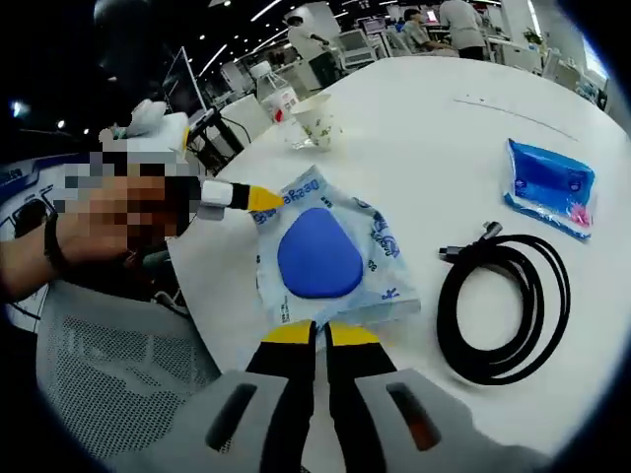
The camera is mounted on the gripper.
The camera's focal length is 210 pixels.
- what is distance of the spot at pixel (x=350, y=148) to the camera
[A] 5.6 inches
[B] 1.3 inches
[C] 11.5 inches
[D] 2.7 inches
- [C]
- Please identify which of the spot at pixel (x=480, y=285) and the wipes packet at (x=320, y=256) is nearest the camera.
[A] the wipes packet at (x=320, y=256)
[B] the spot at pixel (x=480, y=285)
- [B]
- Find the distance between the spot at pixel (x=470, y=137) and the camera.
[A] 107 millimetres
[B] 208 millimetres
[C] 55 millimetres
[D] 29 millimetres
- [B]
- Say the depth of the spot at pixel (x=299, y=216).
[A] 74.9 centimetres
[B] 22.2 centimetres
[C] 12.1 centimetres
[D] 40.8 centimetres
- [B]
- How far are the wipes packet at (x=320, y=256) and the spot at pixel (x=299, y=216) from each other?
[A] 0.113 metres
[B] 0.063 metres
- [B]
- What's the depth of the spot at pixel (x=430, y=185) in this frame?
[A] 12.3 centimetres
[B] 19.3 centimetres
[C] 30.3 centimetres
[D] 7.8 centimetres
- [B]
